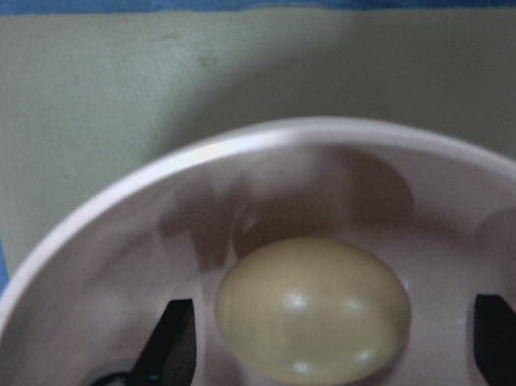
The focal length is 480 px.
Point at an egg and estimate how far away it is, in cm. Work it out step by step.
Position in the image: (313, 311)
Edges: (215, 311), (410, 311)
Size in pixels = 410 - 215 = 195 px
True size ≈ 5.7 cm
Depth = focal length × true size / size in pixels = 480 × 5.7 / 195 = 14.0 cm
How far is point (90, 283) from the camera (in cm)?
12.6
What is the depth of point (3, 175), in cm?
15.9
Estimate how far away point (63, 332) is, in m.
0.122
